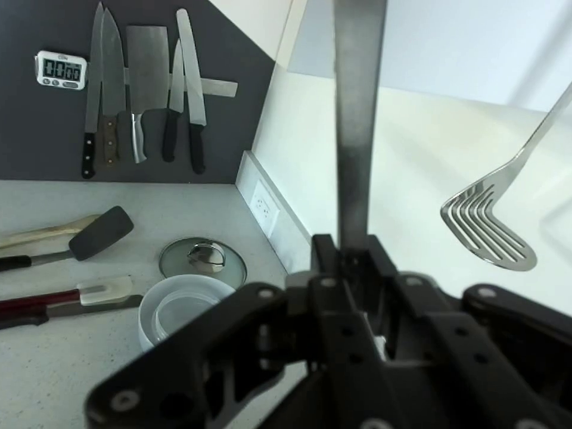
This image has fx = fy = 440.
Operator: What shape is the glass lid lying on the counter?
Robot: Round
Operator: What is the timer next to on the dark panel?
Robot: A row of knives
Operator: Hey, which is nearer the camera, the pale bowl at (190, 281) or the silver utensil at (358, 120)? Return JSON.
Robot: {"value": "silver utensil"}
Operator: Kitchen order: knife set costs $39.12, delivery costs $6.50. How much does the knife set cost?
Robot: $39.12
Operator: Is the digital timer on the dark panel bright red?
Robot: No, it's white.
